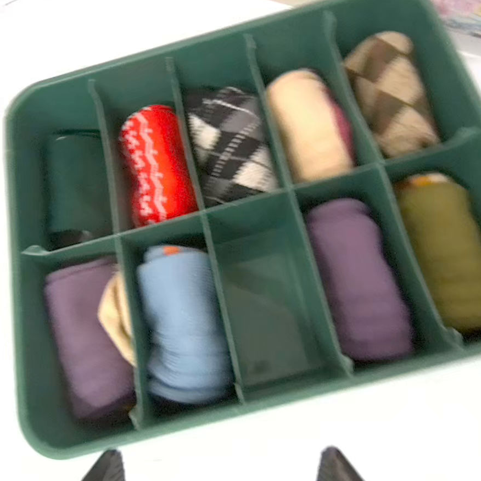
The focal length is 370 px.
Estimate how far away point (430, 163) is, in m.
0.242
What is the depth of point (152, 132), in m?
0.273
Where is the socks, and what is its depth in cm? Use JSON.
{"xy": [184, 323], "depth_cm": 23.1}
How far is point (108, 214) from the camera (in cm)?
27.8
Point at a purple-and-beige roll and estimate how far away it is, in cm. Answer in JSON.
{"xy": [87, 340], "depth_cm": 24.0}
